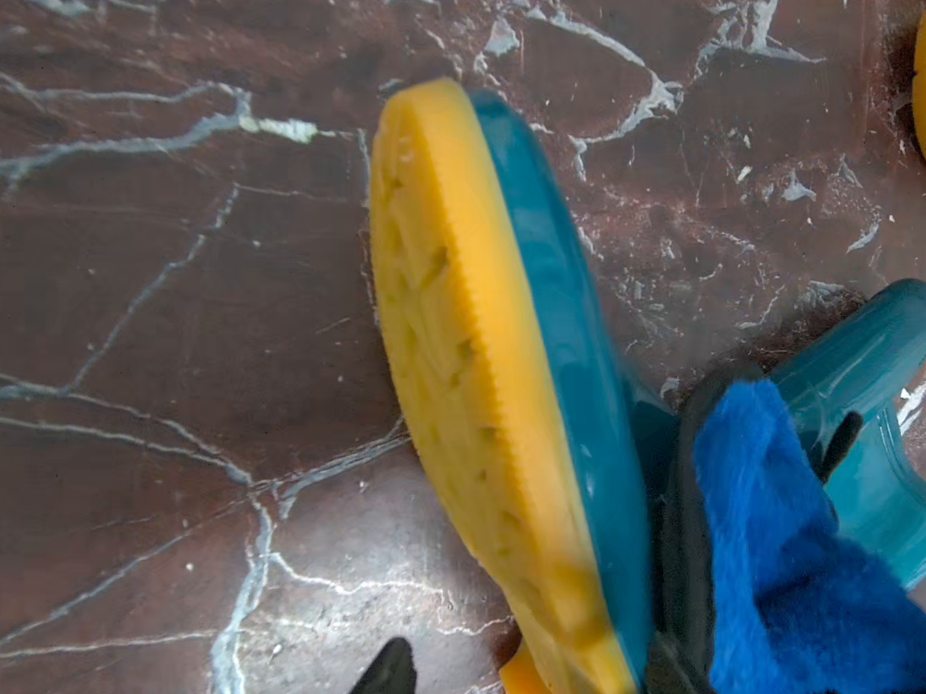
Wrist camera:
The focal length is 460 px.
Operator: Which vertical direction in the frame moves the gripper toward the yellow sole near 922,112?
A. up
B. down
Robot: A. up
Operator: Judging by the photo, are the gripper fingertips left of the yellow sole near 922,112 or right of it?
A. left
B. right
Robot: A. left
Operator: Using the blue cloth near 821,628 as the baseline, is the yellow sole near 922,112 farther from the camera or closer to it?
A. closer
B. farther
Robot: B. farther
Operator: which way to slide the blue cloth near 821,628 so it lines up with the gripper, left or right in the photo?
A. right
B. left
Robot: B. left
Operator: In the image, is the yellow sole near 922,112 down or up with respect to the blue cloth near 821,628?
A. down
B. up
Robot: B. up
